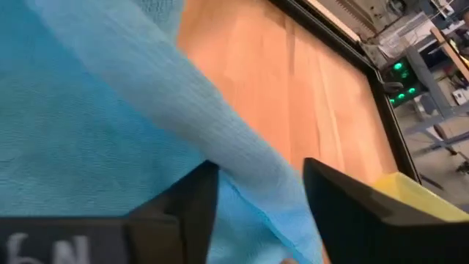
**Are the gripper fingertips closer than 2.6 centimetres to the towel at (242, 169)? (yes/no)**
Yes.

